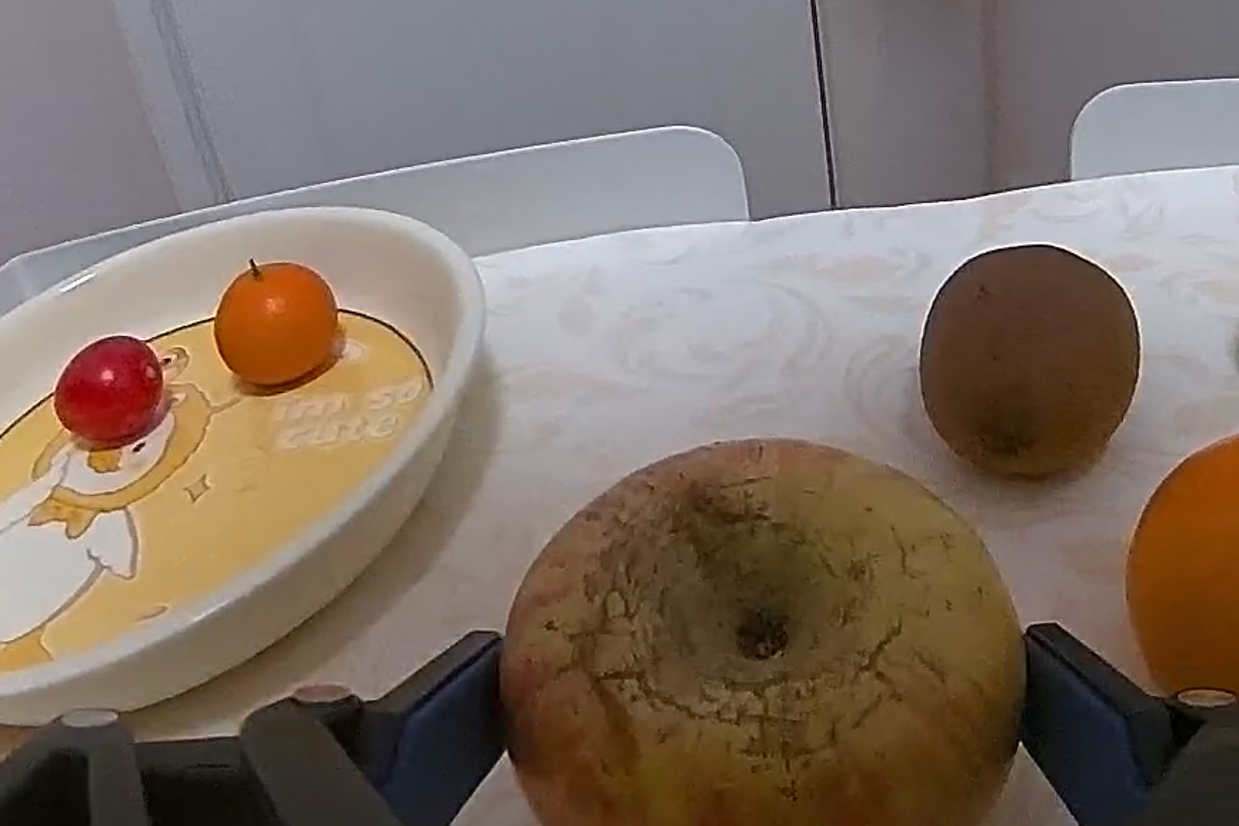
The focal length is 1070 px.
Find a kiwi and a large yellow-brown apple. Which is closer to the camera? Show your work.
Kiwi: pixel (1031, 336), depth ≈ 21.9 cm
Large yellow-brown apple: pixel (760, 665), depth ≈ 12.2 cm
Depths: 12.2 < 21.9
Answer: large yellow-brown apple
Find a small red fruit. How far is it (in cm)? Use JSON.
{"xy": [109, 387], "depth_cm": 25.8}
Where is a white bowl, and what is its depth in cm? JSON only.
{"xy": [395, 272], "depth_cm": 29.2}
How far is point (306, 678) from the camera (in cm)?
20.2
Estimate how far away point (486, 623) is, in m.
0.212
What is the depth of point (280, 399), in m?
0.277
